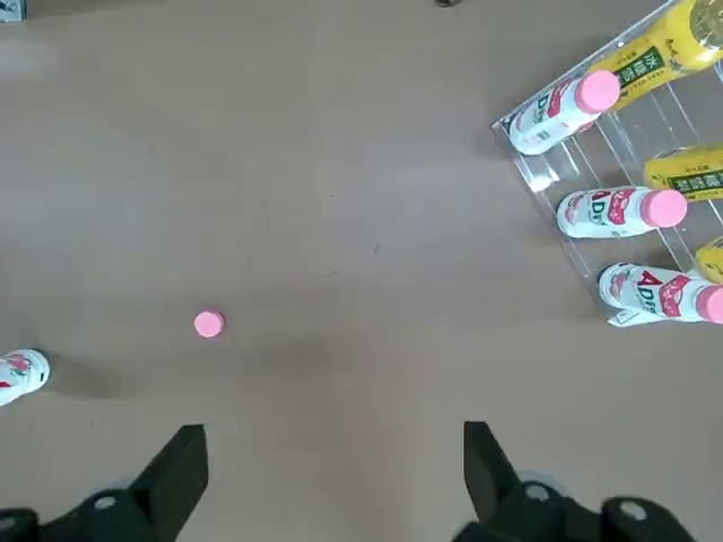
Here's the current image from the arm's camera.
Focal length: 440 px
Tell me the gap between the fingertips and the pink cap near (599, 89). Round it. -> ~44cm
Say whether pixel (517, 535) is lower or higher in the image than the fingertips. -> lower
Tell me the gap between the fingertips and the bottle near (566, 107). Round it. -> ~44cm
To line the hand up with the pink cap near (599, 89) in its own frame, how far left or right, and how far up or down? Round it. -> right 24cm, up 20cm
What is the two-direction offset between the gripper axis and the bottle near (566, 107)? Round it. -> right 22cm, up 19cm
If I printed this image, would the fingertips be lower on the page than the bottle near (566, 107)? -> yes
